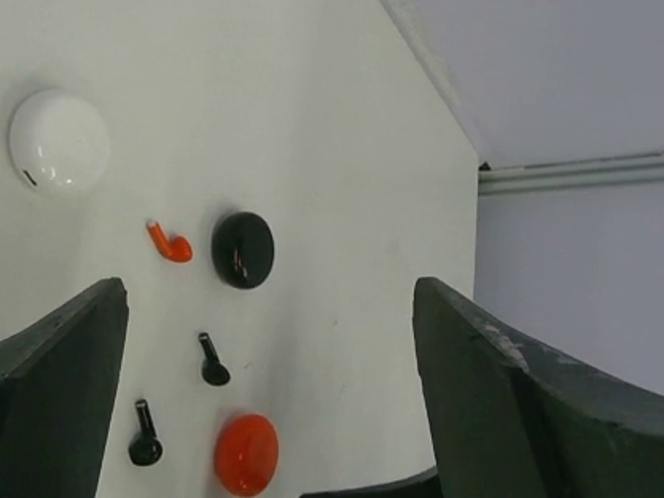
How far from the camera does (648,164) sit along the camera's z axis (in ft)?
2.898

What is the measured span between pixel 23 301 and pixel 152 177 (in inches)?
4.04

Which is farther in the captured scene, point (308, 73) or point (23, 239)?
point (308, 73)

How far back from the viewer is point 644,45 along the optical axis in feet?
2.190

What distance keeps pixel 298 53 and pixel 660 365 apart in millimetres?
622

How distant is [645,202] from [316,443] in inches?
24.83

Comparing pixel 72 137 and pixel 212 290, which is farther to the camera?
pixel 212 290

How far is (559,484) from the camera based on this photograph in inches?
3.03

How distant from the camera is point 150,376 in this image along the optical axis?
33.0 centimetres

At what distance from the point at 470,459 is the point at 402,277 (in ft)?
1.792

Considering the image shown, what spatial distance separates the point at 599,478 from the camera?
68mm

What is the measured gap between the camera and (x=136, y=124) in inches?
12.76

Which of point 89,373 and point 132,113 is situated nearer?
point 89,373

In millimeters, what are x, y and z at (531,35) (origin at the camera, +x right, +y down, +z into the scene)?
(213, -230, 673)

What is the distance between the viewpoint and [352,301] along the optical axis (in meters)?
0.551

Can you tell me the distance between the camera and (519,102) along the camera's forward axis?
0.802 metres

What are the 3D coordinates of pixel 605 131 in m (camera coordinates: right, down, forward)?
(0.361, -0.157, 0.844)

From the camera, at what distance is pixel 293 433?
1.497ft

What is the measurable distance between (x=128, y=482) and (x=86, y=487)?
0.721ft

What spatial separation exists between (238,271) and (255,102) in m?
0.126

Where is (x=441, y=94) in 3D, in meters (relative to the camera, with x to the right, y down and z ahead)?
(0.138, -0.197, 0.793)

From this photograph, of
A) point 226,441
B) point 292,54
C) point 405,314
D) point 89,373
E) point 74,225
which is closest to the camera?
point 89,373

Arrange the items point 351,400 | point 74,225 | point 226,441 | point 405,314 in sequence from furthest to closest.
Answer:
point 405,314, point 351,400, point 226,441, point 74,225
